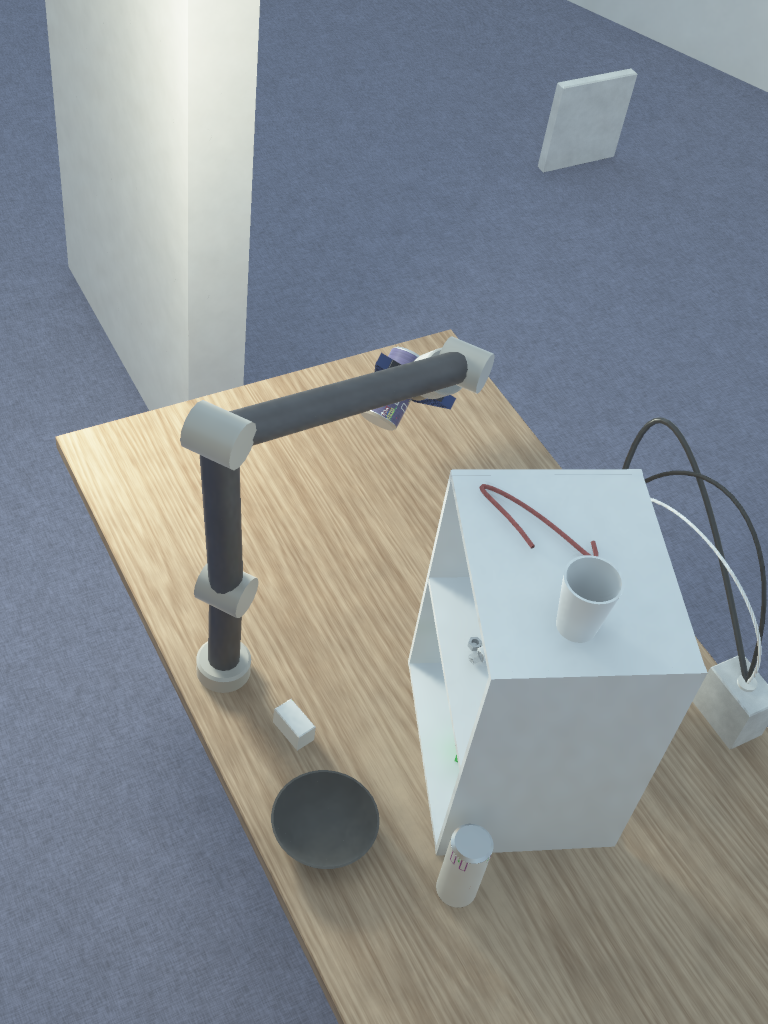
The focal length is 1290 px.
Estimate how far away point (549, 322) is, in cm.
371.6
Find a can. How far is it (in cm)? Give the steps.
Pixel: (464, 865)
Edge pixels: (444, 859), (484, 872)
Size in the image = sqrt((484 - 444)^2 + (872 - 859)^2) = 42 px
True size ≈ 5.2 cm
Distance from the camera = focal length * true size / size in the image = 1290 * 5.2 / 42 = 159.7 cm
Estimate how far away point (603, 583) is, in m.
1.43
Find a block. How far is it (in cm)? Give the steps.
Pixel: (294, 724)
Edge pixels: (279, 706), (309, 742)
Size in the image = sqrt((309 - 279)^2 + (742 - 706)^2) = 47 px
True size ≈ 6.5 cm
Distance from the camera = focal length * true size / size in the image = 1290 * 6.5 / 47 = 178.4 cm
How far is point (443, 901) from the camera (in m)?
1.66
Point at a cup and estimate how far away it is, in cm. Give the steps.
Pixel: (591, 586)
Edge pixels: (560, 632), (606, 560)
Size in the image = sqrt((606 - 560)^2 + (632 - 560)^2) = 85 px
True size ≈ 9.6 cm
Distance from the camera = focal length * true size / size in the image = 1290 * 9.6 / 85 = 145.7 cm
